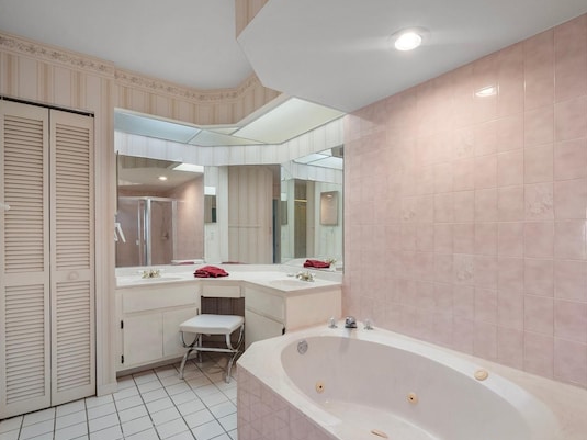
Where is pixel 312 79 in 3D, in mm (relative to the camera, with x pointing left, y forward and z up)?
(-117, 1929, 849)

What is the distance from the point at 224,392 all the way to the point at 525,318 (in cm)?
202

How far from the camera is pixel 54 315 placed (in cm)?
225

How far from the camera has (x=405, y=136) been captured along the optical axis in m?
2.05

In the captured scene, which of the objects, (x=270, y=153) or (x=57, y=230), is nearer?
(x=57, y=230)

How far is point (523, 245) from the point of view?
1485mm

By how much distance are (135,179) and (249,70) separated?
1.44 metres

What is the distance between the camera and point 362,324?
2.29m

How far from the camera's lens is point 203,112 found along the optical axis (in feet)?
10.1

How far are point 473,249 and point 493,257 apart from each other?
4.2 inches

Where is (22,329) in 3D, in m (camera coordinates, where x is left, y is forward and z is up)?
(1.78, 2.16, -0.72)

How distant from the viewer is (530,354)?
1473 millimetres

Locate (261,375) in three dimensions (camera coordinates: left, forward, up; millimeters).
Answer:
(155, 1576, -776)

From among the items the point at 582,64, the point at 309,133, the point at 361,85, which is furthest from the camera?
the point at 309,133

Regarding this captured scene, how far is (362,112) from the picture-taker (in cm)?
237

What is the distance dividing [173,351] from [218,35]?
8.15 ft

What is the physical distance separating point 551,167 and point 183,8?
2.13 metres

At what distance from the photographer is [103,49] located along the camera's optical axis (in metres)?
2.35

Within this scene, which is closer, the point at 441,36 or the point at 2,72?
the point at 441,36

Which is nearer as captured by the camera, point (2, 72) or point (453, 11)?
point (453, 11)

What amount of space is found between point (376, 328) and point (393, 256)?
1.76 feet

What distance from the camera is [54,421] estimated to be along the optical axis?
2076 millimetres

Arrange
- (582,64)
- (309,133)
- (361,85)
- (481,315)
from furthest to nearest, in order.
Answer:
(309,133) → (361,85) → (481,315) → (582,64)
